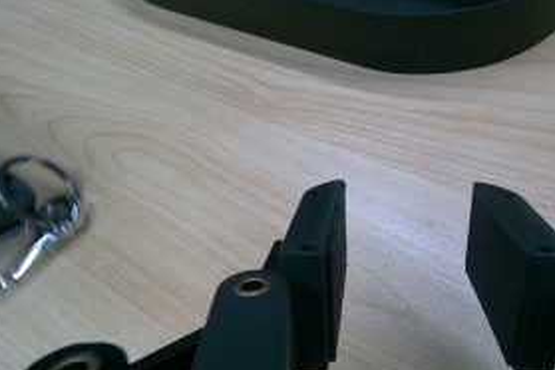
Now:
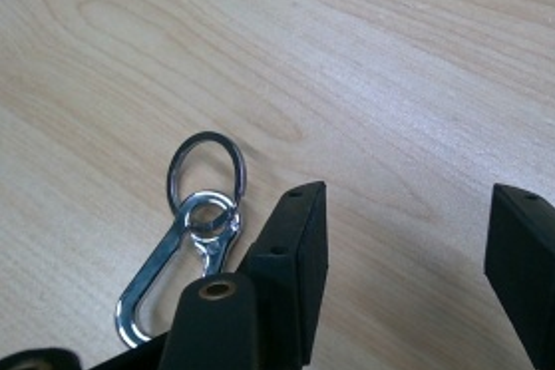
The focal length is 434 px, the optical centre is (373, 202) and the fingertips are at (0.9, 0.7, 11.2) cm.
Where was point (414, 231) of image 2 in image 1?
[395, 328]
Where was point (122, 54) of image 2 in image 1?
[143, 189]
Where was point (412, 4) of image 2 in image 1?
[388, 133]
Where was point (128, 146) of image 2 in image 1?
[139, 265]
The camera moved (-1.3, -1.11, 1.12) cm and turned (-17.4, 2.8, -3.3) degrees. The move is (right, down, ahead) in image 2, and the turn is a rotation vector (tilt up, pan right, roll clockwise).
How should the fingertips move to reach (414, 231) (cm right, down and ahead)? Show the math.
Same point in image 1: (395, 328)
Lens distortion: small
Corrected for the turn = (395, 328) rotated by (17.4, -2.8, 3.3) degrees = (370, 193)
Parallax in x = 370 - 414 = -44 px
Pixels from centre = 370 - 373 = -3 px
Depth = (focal length * move right - pixels from centre * move ahead) / parallax = (434 * (-1.3) - (-3) * 1.12) / (-44) = (-564.2 - (-3.36)) / (-44) = -560.84 / (-44) = 12.7 cm
Right of the camera = (x - centre x) * depth / focal length = (414 - 373) * 12.7 / 434 = 1.2 cm
Down from the camera = (y - centre y) * depth / focal length = (231 - 202) * 12.7 / 434 = 0.8 cm
Offset = (right, down, depth) - fingertips = (1.2, 0.8, 12.7) - (0.9, 0.7, 11.2) = (0.3, 0.1, 1.5) cm
Would the fingertips close on that exact spot? maybe
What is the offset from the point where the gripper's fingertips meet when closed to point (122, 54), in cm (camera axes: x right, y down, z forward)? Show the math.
Same point in image 1: (143, 189)
Lens distortion: small
Corrected for the turn = (143, 189) rotated by (17.4, -2.8, 3.3) degrees = (104, 34)
Parallax in y = 34 - 54 = -20 px
Pixels from centre = 34 - 202 = -168 px
Depth = (focal length * move down - pixels from centre * move ahead) / parallax = (434 * (-1.11) - (-168) * 1.12) / (-20) = (-481.74 - (-188.16)) / (-20) = -293.58 / (-20) = 14.7 cm
Right of the camera = (x - centre x) * depth / focal length = (122 - 373) * 14.7 / 434 = -8.5 cm
Down from the camera = (y - centre y) * depth / focal length = (54 - 202) * 14.7 / 434 = -5.0 cm
Offset = (right, down, depth) - fingertips = (-8.5, -5.0, 14.7) - (0.9, 0.7, 11.2) = (-9.4, -5.7, 3.5) cm
Would the fingertips close on that exact spot? no
